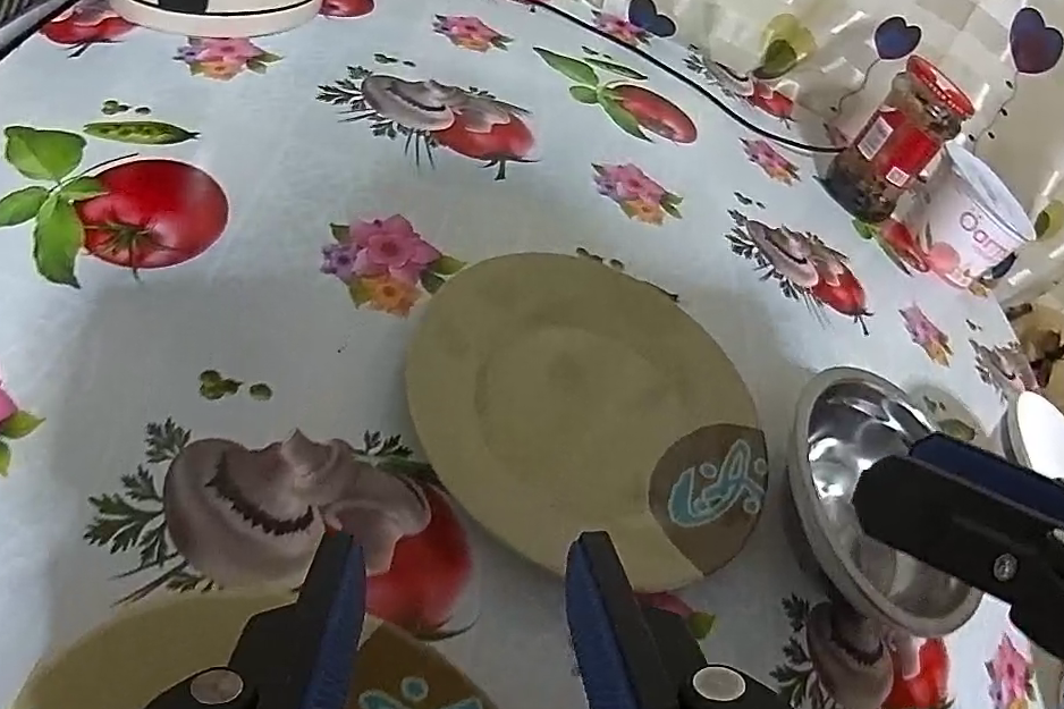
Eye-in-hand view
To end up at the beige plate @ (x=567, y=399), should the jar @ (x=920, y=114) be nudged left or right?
Left.

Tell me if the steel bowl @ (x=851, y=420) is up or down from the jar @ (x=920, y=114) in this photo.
Down.

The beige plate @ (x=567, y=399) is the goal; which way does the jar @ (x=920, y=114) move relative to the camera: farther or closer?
Closer.

